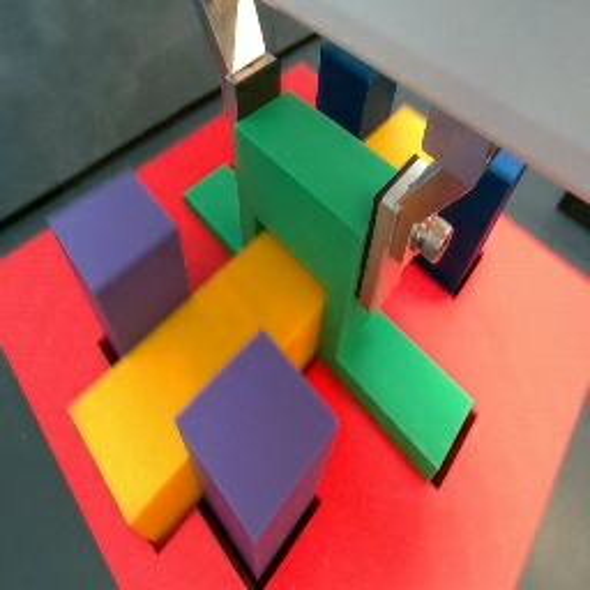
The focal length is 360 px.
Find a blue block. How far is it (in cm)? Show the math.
Position in the image: (351, 93)
Edges: (319, 72), (386, 117)
Apparent size = √((386 − 319)² + (117 − 72)²) = 81 px
True size ≈ 4.0 cm
Depth = focal length × true size / apparent size = 360 × 4.0 / 81 = 17.8 cm
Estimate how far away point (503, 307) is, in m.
0.18
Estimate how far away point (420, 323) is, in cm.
17.2
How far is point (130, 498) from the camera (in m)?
0.10
